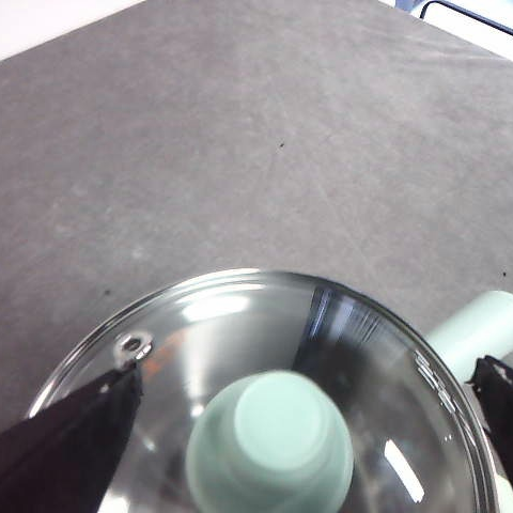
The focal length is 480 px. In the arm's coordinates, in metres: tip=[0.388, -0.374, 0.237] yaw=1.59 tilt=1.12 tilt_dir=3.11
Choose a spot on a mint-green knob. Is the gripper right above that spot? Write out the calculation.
Mint-green knob: at (269, 448)
Going straight down, the gripper lands at: (303, 426)
Error right in the image ≈ -0.010 m
Error up in the image ≈ -0.006 m
Image right, in the arm's axes = (cos(yaw), sin(yaw)) = (cos(1.59), sin(1.59)) = (-0.019, 1.000)
Image up, in the arm's axes = (-sin(yaw), cos(yaw)) = (-1.000, -0.019)
Move = error right × image right + error up × image up = -0.010 × (-0.019, 1.000) + (-0.006) × (-1.000, -0.019) = (0.006, -0.010) m
Goal = tip + move = (0.388, -0.374) + (0.006, -0.010) = (0.394, -0.384) m
Distance to move = √(0.006² + (-0.010)²) = 0.012 m
Lined up (within 0.02 m)? 0.012 < 0.02, so yes
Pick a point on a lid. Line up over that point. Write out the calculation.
Lid: at (205, 337)
Going straight down, the gripper lands at: (303, 426)
Error right in the image ≈ -0.037 m
Error up in the image ≈ 0.047 m
Image right, in the arm's axes = (cos(yaw), sin(yaw)) = (cos(1.59), sin(1.59)) = (-0.019, 1.000)
Image up, in the arm's axes = (-sin(yaw), cos(yaw)) = (-1.000, -0.019)
Move = error right × image right + error up × image up = -0.037 × (-0.019, 1.000) + 0.047 × (-1.000, -0.019) = (-0.046, -0.038) m
Goal = tip + move = (0.388, -0.374) + (-0.046, -0.038) = (0.342, -0.412) m
Distance to move = √((-0.046)² + (-0.038)²) = 0.060 m
Lined up already (within 0.02 m)? 0.060 ≥ 0.02, so no
